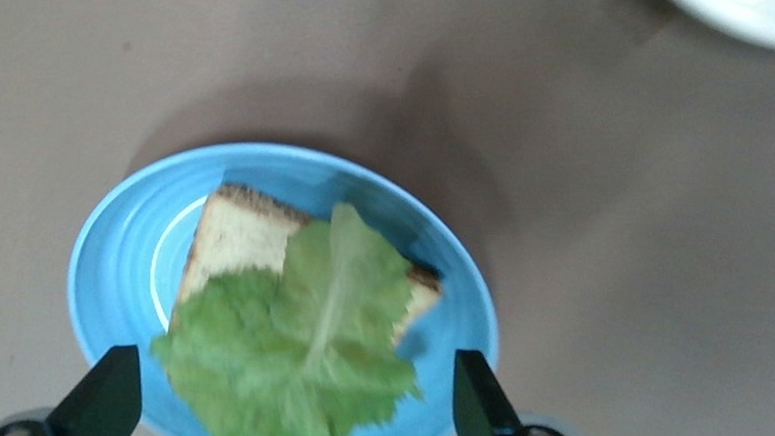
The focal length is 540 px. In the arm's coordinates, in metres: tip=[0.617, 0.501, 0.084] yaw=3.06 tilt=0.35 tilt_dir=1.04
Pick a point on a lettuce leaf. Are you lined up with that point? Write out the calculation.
Lettuce leaf: at (305, 358)
Spot straight below the gripper: (317, 304)
Gap right in the image ≈ -0.003 m
Gap up in the image ≈ -0.017 m
Image right, in the arm's axes = (cos(yaw), sin(yaw)) = (cos(3.06), sin(3.06)) = (-0.997, 0.082)
Image up, in the arm's axes = (-sin(yaw), cos(yaw)) = (-0.082, -0.997)
Move = gap right × image right + gap up × image up = -0.003 × (-0.997, 0.082) + (-0.017) × (-0.082, -0.997) = (0.004, 0.017) m
Goal = tip + move = (0.617, 0.501) + (0.004, 0.017) = (0.621, 0.518) m
Length of the move = √(0.004² + 0.017²) = 0.017 m
Lined up (within 0.02 m)? 0.017 < 0.02, so yes
